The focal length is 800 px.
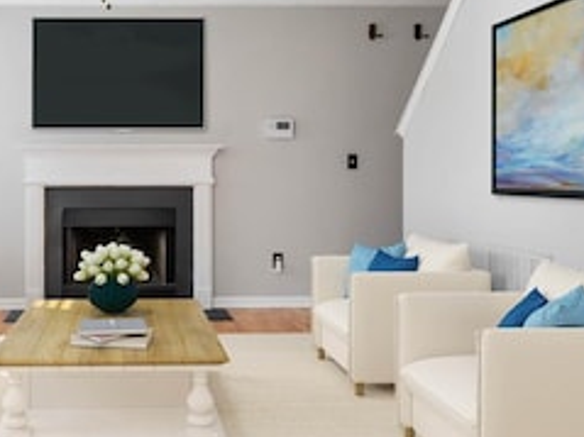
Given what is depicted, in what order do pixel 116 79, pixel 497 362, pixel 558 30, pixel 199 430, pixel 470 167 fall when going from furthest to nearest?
pixel 116 79 > pixel 470 167 > pixel 558 30 > pixel 199 430 > pixel 497 362

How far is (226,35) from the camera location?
23.6 ft

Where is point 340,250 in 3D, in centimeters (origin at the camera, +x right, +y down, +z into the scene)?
(40, 28, 756)

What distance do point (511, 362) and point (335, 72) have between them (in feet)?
15.9

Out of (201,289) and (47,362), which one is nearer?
(47,362)

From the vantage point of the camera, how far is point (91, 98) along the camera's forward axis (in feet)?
22.8

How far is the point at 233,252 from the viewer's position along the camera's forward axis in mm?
7363

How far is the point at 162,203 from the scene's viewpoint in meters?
7.13

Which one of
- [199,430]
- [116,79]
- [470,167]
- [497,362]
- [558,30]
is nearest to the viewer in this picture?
[497,362]

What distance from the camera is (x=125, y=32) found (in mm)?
6968

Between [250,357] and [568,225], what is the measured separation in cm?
217

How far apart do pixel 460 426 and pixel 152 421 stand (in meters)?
1.32

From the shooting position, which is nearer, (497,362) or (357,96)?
(497,362)

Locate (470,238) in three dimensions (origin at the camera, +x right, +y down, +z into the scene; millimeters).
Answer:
(1054, 111, 5250)

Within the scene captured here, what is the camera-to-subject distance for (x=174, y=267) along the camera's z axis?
7221 mm

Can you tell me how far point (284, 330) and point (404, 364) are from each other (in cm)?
256

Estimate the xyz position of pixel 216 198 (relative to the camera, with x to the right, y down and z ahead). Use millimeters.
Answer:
(-707, -180, 7296)

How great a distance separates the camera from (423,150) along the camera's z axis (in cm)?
598

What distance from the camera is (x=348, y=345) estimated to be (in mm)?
4617

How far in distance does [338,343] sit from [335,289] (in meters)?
0.57

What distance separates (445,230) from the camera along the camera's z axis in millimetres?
5640

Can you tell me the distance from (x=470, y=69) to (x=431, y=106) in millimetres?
654

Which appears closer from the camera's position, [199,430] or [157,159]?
[199,430]
